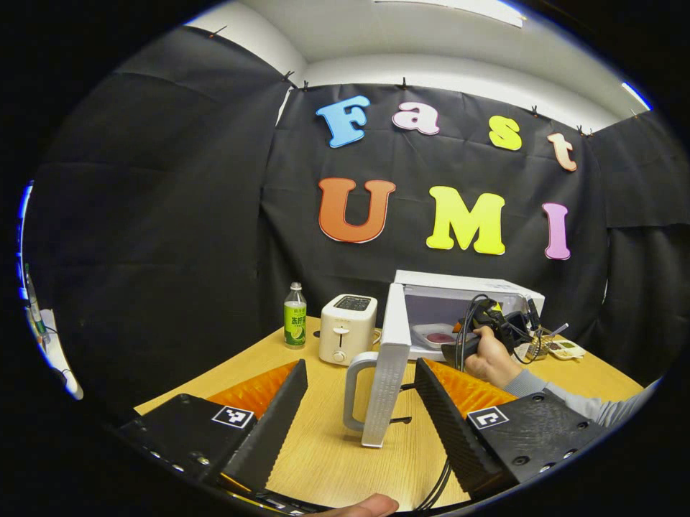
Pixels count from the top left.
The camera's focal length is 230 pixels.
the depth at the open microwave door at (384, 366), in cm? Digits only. 19.3
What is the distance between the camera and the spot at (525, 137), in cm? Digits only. 72.4
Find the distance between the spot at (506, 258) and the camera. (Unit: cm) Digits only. 77.6
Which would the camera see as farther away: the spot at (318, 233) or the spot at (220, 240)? spot at (318, 233)
